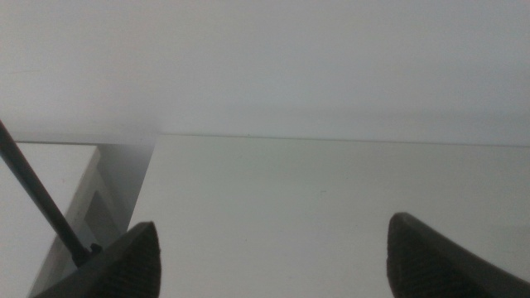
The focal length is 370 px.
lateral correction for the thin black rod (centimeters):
left by 24.4
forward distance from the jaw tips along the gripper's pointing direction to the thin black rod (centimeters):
23.4
